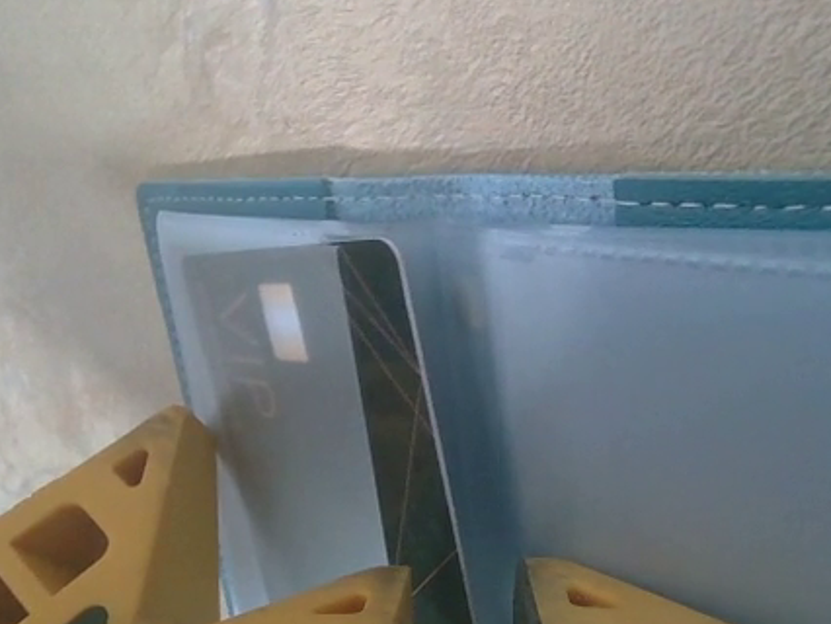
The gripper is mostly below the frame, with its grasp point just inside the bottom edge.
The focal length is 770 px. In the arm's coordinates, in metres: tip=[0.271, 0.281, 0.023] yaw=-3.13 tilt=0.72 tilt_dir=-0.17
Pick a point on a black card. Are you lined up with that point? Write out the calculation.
Black card: pixel (406, 443)
Where the gripper would land, going straight down: (514, 562)
Offset right in the image ~ -0.016 m
Offset up in the image ~ 0.013 m
Image right, in the arm's axes = (cos(yaw), sin(yaw)) = (cos(-3.13), sin(-3.13)) = (-1.000, -0.012)
Image up, in the arm's axes = (-sin(yaw), cos(yaw)) = (0.012, -1.000)
Move = offset right * image right + offset up * image up = -0.016 * (-1.000, -0.012) + 0.013 * (0.012, -1.000) = (0.016, -0.013) m
New position = tip + move = (0.271, 0.281) + (0.016, -0.013) = (0.287, 0.268) m
Distance to move = sqrt(0.016**2 + (-0.013)**2) = 0.021 m
Lined up (within 0.02 m)? 0.021 >= 0.02, so no
